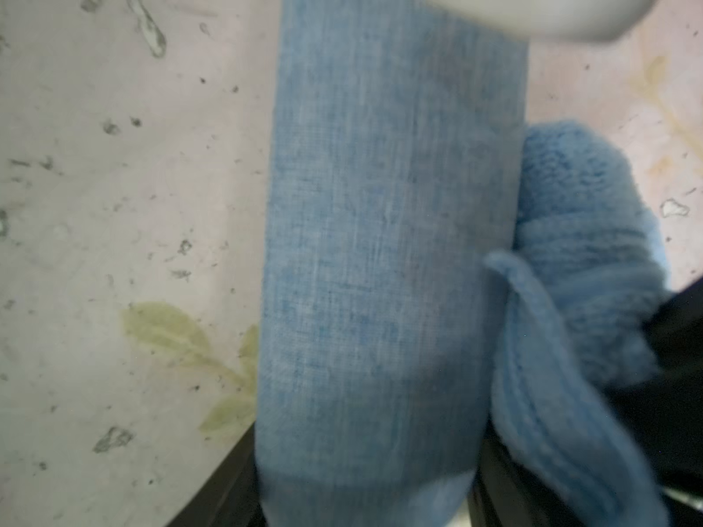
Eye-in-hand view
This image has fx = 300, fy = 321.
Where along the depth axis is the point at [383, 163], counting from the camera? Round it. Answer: around 6 centimeters
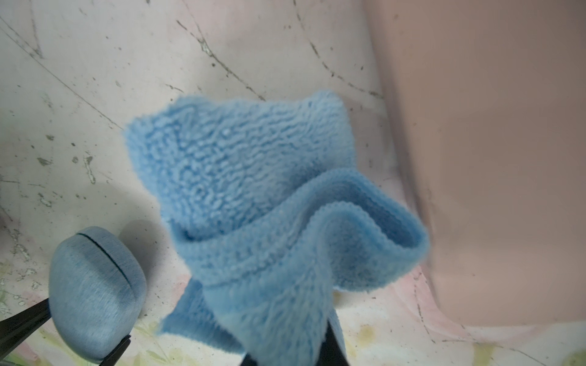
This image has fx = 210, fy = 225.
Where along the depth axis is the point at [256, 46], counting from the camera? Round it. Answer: around 10 centimeters
